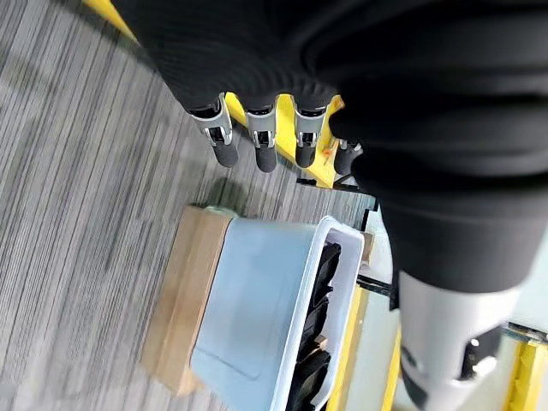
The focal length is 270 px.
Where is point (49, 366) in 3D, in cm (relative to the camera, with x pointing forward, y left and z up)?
(48.3, 41.8, -26.5)

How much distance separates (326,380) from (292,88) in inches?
27.09

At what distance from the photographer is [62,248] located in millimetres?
461

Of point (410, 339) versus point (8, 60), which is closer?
point (410, 339)

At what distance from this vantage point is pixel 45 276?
0.45 meters

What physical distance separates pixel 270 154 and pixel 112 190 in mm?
442

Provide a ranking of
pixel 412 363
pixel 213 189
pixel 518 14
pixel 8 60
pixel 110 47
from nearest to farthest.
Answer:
1. pixel 518 14
2. pixel 412 363
3. pixel 8 60
4. pixel 110 47
5. pixel 213 189

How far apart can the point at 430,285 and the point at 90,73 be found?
56.0 centimetres

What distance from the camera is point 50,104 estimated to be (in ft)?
1.32

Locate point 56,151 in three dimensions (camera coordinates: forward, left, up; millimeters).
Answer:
(423, 350, 107)

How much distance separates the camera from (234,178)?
29.98 inches

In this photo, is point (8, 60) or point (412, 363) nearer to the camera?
point (412, 363)

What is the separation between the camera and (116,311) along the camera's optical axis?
0.57m

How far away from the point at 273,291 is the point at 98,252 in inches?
13.39

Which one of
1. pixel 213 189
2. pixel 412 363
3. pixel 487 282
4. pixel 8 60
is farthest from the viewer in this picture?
pixel 213 189

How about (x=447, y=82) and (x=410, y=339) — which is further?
(x=410, y=339)

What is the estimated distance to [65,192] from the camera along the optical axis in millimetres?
445

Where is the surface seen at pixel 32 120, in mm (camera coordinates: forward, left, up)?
(389, 359, 145)

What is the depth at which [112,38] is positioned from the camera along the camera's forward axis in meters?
0.45

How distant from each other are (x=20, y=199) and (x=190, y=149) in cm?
31.5

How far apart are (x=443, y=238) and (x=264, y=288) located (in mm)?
446

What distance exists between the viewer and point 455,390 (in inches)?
2.92

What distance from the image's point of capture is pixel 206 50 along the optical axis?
7.8 cm
